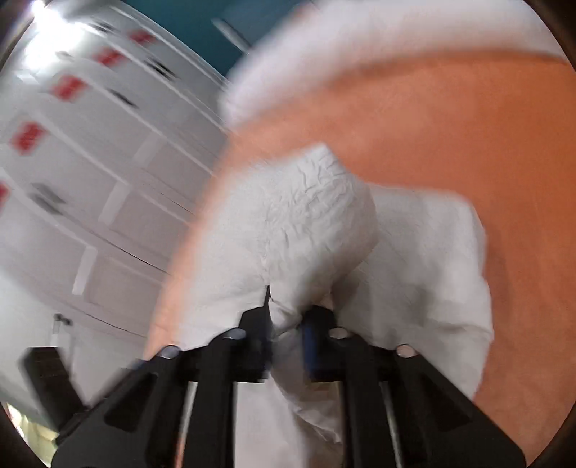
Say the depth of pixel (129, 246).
Approx. 96.6 centimetres.
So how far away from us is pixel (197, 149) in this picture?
Approx. 134.3 centimetres.
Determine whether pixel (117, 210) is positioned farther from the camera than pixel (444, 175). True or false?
True.
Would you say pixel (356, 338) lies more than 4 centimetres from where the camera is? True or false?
True.
